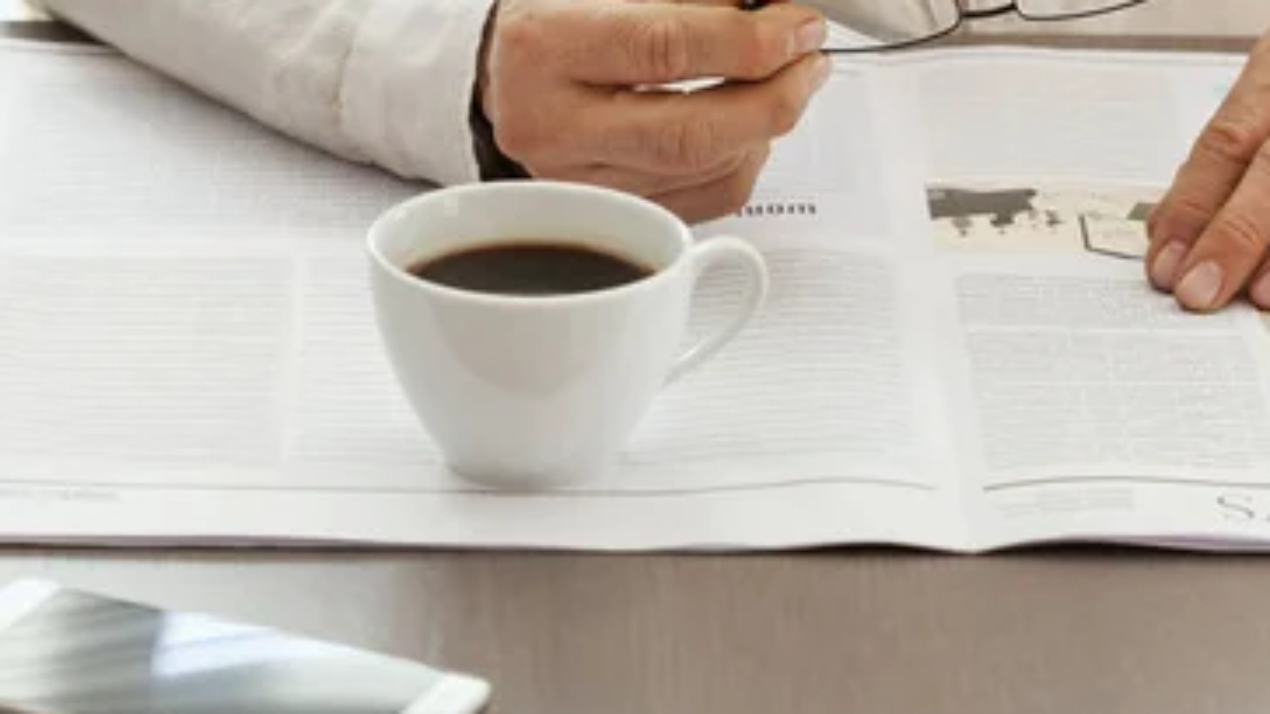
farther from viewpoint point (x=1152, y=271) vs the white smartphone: Point (x=1152, y=271)
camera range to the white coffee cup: 101.7 cm
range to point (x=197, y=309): 111.0 cm
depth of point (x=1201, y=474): 106.3 cm
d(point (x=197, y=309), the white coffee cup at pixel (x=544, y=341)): 13.4 cm
